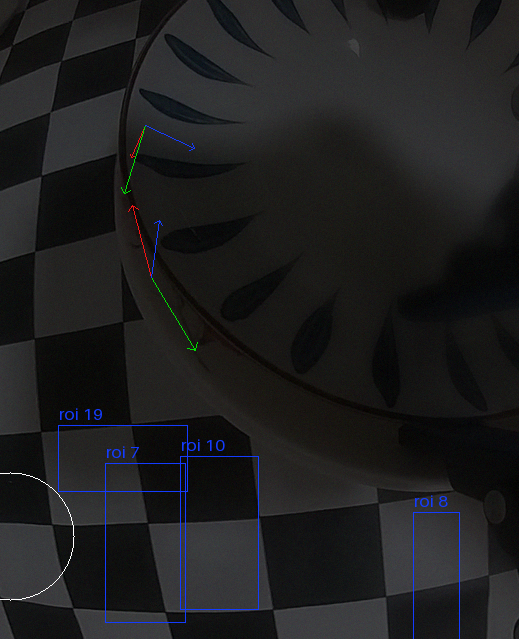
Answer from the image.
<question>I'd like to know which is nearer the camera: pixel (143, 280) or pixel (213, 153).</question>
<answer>The closer one is pixel (143, 280).</answer>
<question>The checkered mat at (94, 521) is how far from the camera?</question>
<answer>About 14.8 centimeters.</answer>
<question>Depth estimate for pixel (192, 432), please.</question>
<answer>It's 15.1 centimeters away.</answer>
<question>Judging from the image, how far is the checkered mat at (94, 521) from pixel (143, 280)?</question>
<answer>About 9.4 centimeters apart.</answer>
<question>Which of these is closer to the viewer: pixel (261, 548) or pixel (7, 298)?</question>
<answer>Pixel (261, 548), by the look of it.</answer>
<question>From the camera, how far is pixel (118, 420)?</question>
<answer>Maybe 15.5 centimeters.</answer>
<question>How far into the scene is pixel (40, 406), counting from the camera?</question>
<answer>The camera is 15.9 centimeters from pixel (40, 406).</answer>
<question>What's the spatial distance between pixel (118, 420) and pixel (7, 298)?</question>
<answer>Around 7.5 centimeters.</answer>
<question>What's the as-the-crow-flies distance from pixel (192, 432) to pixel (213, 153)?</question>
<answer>Approximately 10.2 centimeters.</answer>
